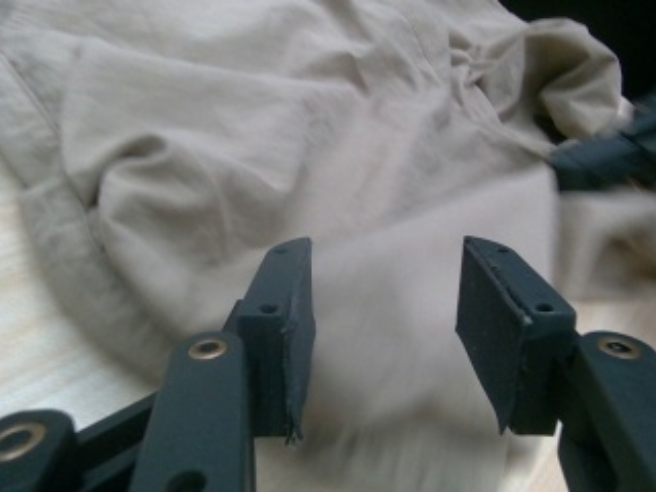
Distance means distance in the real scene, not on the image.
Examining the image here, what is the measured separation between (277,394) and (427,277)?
9.5 centimetres

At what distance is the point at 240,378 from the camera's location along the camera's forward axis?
62 millimetres

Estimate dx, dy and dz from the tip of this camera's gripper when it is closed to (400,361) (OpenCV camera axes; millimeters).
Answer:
(7, 26, 15)

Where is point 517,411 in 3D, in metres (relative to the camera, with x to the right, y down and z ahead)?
(0.033, 0.029, 0.075)

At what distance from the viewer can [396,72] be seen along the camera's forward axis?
0.939 ft

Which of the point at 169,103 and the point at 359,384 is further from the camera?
the point at 169,103

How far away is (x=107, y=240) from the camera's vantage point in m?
0.135

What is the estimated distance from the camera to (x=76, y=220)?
0.151m

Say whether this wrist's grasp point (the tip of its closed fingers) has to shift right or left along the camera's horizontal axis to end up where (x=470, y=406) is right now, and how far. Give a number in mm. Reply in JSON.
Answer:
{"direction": "right", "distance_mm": 30}

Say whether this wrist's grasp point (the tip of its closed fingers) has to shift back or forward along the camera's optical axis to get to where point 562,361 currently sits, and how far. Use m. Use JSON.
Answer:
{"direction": "back", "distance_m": 0.042}

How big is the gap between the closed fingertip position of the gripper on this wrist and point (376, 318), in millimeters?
28

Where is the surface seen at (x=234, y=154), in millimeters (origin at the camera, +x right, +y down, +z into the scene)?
(-38, -38, 185)

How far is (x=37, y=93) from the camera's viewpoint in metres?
0.181

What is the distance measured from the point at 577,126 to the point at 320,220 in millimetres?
238

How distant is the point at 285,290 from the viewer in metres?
0.081

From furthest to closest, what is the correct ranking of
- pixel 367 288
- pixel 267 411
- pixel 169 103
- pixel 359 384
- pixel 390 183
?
pixel 390 183 → pixel 169 103 → pixel 367 288 → pixel 359 384 → pixel 267 411

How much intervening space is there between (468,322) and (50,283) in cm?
13.1

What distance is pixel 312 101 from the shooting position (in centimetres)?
23.4

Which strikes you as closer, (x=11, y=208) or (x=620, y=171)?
(x=11, y=208)

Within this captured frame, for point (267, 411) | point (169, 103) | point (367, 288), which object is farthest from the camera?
point (169, 103)

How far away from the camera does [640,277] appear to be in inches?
9.71

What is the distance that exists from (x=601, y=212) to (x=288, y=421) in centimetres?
19.9

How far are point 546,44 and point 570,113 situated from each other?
5.5cm

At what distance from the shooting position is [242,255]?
173mm

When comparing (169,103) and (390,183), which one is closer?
(169,103)

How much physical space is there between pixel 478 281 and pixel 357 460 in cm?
7.1

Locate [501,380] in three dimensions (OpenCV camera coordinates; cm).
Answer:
(3.2, 2.4, 8.0)
